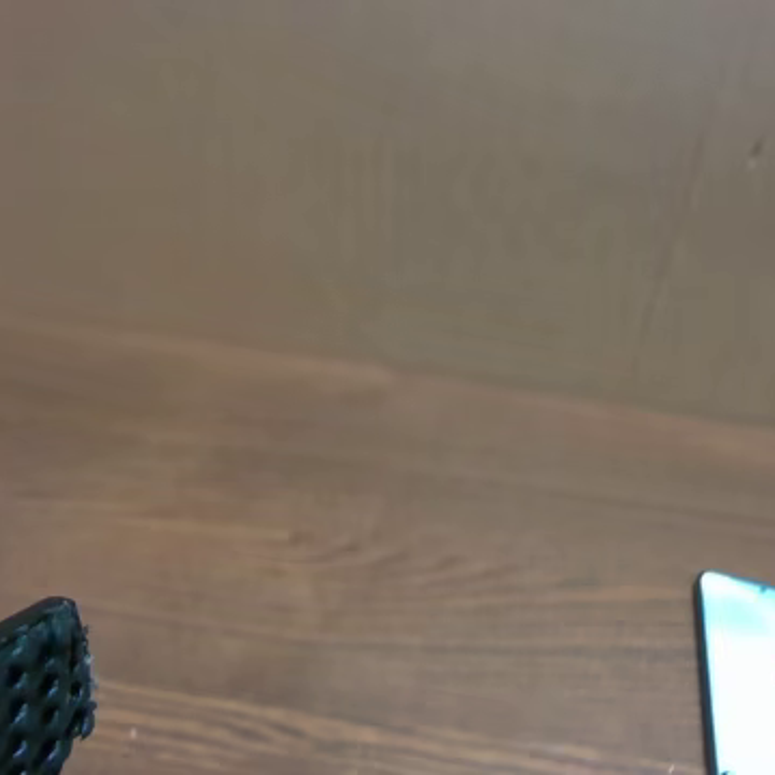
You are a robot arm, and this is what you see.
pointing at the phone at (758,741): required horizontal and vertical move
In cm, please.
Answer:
right by 15.2, down by 21.4
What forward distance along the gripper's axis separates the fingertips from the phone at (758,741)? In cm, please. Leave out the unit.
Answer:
14.5
